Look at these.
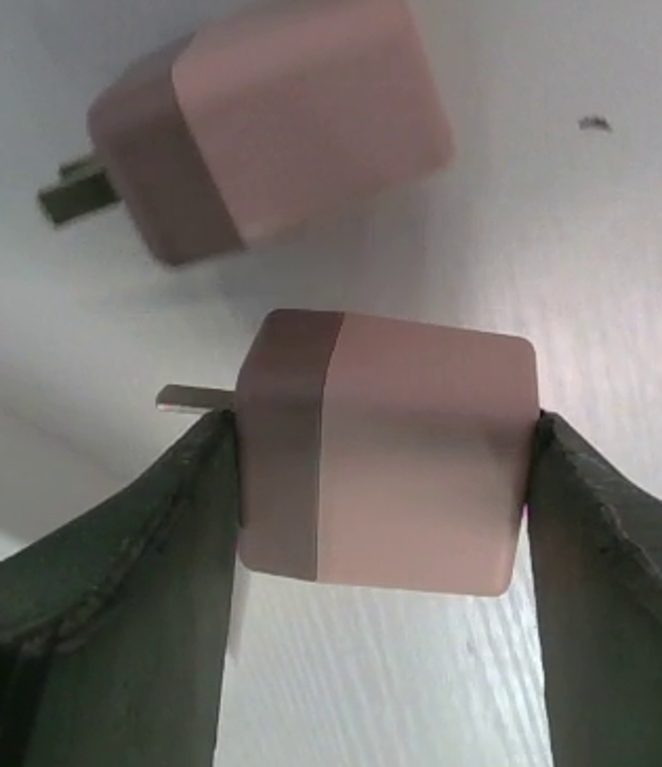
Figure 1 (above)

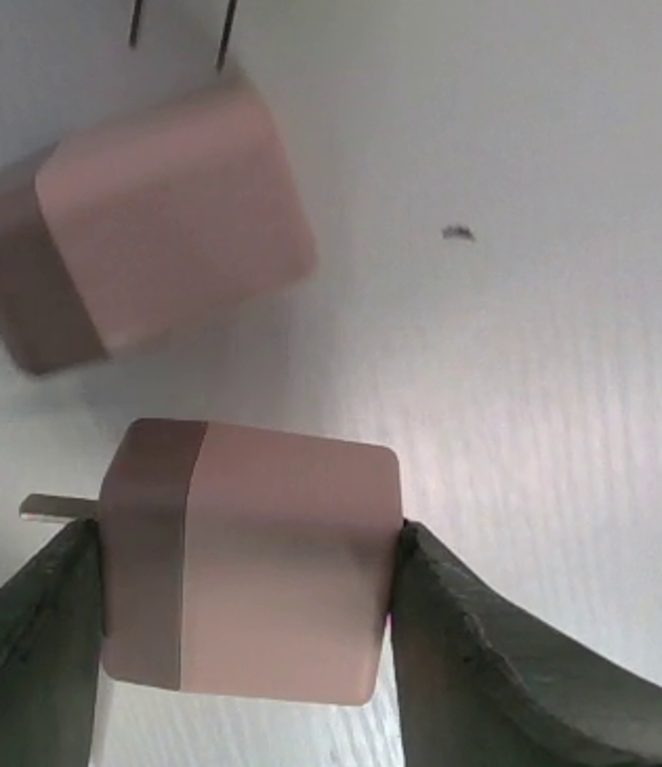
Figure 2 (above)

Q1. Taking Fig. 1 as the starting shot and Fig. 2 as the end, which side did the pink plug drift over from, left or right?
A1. Right.

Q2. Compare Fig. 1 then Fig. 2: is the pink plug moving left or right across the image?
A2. Left.

